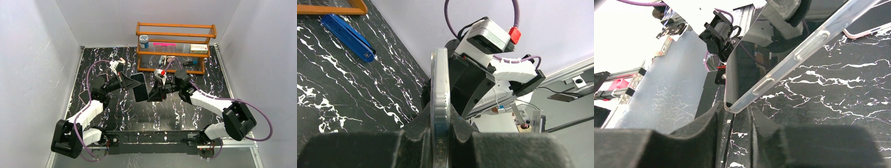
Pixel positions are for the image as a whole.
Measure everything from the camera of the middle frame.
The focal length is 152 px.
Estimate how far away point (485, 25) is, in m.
0.187
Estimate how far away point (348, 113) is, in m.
0.340
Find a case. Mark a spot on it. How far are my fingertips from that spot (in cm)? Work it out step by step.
Where the fingertips would meet: pixel (440, 103), depth: about 14.9 cm
Case: pixel (440, 88), depth: about 9.0 cm
Forward = object depth - fingertip depth = 9.0 - 14.9 = -5.9 cm
Right of the fingertips: about 0.1 cm
Down from the fingertips: about -1.6 cm
Distance = sqrt(forward^2 + right^2 + down^2) = sqrt((-5.9)^2 + 0.1^2 + (-1.6)^2) = 6.1 cm
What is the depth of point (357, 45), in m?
0.431
